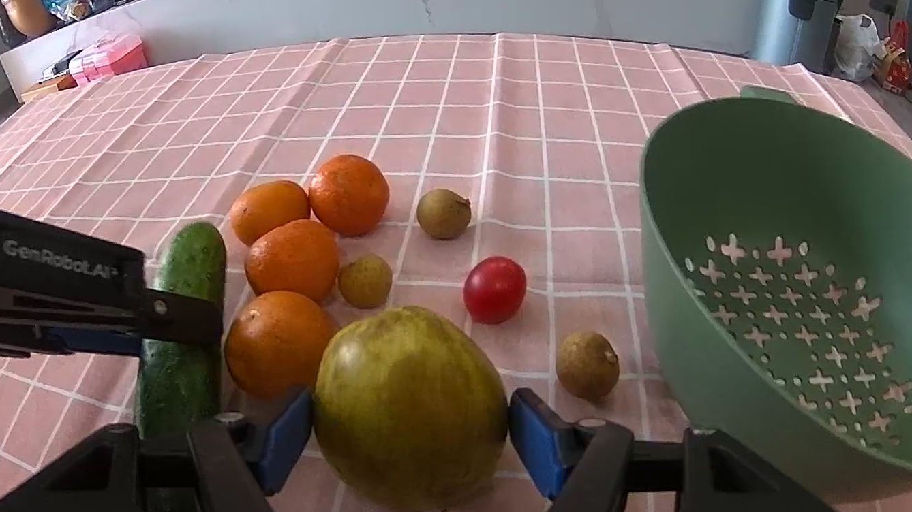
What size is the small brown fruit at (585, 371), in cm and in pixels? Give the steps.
Real size ≈ 2.6 cm
Edges: (576, 396), (599, 333)
Size in pixels = √((599 − 576)² + (396 − 333)²) = 67 px
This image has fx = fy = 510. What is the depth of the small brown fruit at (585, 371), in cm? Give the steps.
Distance = focal length × real size / size in pixels = 510 × 2.6 / 67 = 19.8 cm
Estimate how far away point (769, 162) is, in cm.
20.1
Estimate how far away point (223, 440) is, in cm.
8.6
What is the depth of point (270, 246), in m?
0.219
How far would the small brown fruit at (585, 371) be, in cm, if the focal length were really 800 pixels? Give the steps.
Distance = focal length × real size / size in pixels = 800 × 2.6 / 67 = 31.0 cm
